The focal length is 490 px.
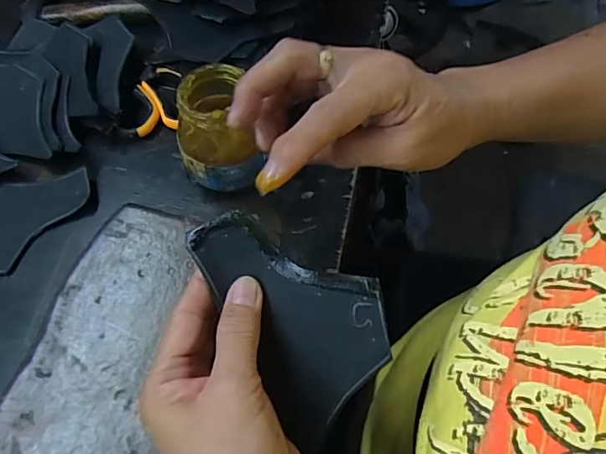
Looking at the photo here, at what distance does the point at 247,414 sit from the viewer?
21.1 centimetres

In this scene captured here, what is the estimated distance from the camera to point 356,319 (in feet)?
0.815

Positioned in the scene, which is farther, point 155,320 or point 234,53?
point 234,53

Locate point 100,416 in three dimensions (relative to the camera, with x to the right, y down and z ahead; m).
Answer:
(-0.123, 0.115, 0.293)

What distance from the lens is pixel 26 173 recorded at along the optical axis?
0.407 metres

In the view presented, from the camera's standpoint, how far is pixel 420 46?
60.96 inches

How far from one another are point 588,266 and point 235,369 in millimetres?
158

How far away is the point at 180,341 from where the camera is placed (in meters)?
0.241

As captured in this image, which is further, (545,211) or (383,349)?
(545,211)

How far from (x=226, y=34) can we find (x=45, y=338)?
0.939 ft

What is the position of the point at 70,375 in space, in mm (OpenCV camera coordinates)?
(-147, 94, 305)

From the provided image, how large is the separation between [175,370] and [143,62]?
12.58 inches

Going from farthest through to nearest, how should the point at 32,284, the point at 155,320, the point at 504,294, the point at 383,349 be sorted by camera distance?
the point at 32,284, the point at 155,320, the point at 504,294, the point at 383,349

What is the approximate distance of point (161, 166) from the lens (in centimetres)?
41.2

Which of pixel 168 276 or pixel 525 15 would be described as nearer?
pixel 168 276

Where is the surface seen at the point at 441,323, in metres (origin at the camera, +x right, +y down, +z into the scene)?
(0.101, 0.071, 0.367)

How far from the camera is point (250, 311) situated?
24.3 cm

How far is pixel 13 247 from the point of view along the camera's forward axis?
1.219ft

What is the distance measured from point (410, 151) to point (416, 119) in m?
0.017

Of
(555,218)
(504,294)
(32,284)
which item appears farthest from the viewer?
(555,218)

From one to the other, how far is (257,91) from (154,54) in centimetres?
24.9

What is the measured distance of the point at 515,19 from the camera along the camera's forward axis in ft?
5.020

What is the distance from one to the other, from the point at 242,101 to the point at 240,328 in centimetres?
11.4
